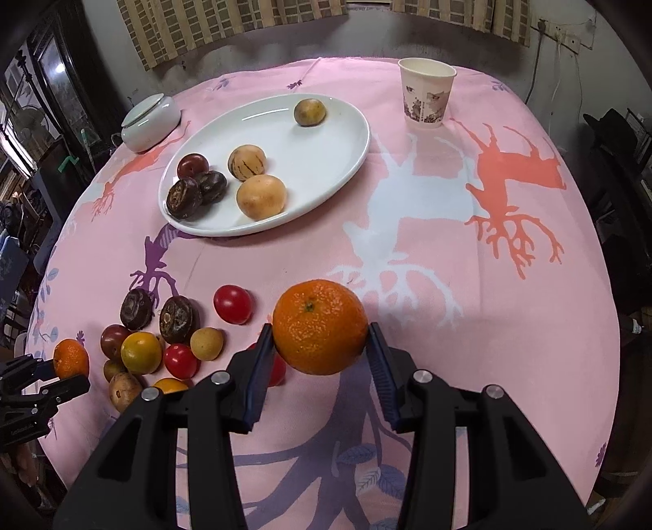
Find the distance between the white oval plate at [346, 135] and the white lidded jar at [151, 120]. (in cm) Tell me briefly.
Somewhere around 38.4 cm.
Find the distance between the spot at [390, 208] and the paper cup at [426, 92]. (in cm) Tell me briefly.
Somewhere around 15.9 cm.
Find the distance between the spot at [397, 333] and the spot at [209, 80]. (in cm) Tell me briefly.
Somewhere around 69.9 cm.
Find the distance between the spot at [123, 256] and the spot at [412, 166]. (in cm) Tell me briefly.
Somewhere around 36.9 cm.
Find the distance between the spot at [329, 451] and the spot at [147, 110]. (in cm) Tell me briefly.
Somewhere around 57.4 cm.
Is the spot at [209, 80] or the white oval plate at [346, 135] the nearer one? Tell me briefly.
The white oval plate at [346, 135] is in front.
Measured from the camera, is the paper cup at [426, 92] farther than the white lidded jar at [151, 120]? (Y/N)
N.
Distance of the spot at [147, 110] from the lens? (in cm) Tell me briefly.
Approximately 32.0 cm.
